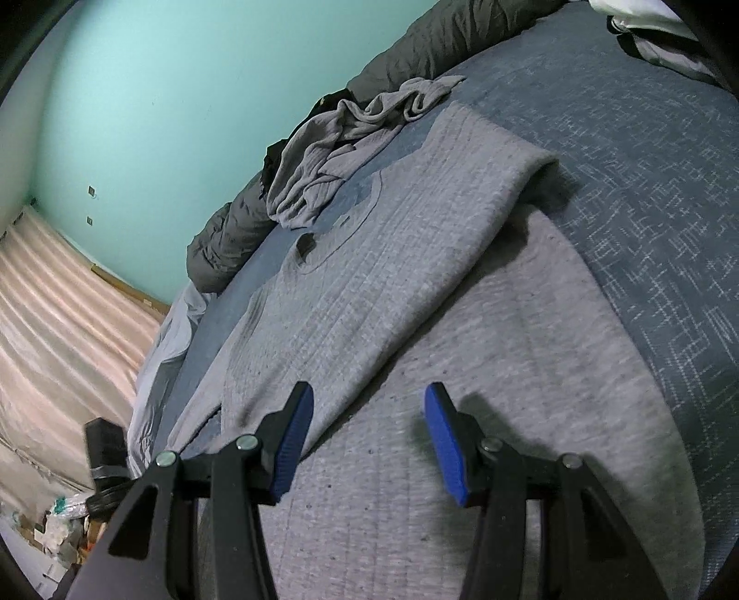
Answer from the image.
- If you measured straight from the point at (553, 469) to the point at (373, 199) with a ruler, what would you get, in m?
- 0.38 m
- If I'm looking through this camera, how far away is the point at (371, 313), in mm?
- 230 mm
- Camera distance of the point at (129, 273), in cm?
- 157 cm
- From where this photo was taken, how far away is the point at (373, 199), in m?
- 0.38 m
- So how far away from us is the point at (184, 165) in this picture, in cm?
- 106 cm
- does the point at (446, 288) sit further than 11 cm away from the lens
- yes
